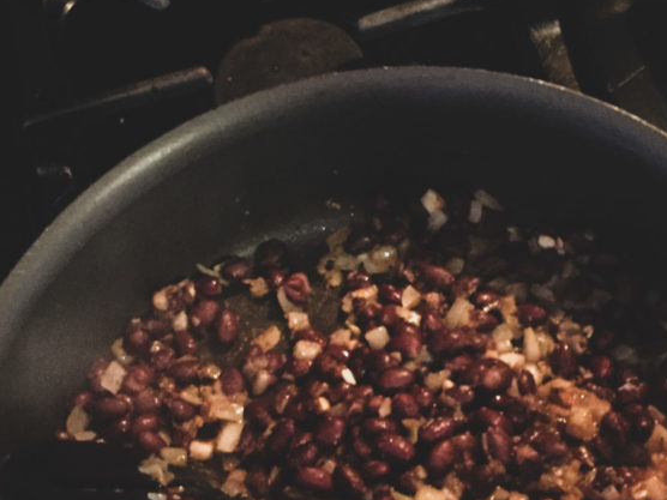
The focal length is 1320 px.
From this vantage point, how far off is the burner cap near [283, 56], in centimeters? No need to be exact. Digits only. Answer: 50
